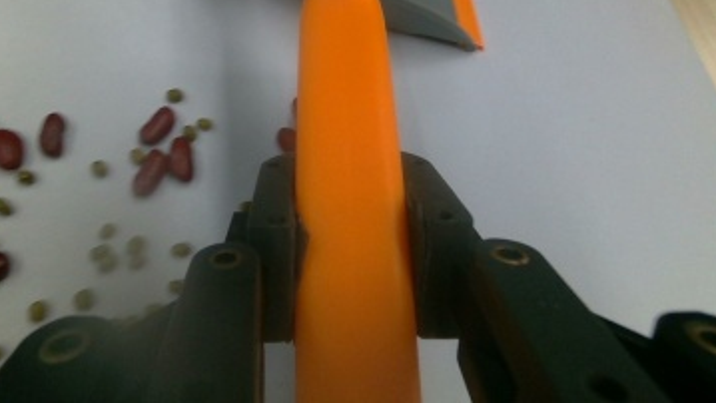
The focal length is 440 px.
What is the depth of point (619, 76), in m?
0.224
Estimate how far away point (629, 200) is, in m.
0.190
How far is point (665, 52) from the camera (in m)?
0.242
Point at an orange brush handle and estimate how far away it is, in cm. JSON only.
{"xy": [356, 328], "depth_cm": 7.4}
